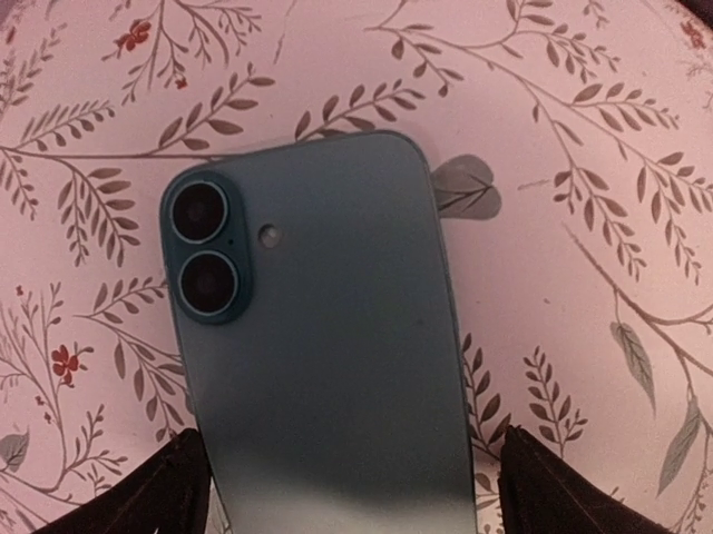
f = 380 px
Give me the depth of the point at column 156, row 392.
9.7 centimeters
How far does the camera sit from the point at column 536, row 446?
7.8 centimeters
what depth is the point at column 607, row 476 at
9.3 centimeters
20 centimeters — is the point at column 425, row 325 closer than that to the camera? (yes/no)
Yes
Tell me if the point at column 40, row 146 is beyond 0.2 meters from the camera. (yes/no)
No
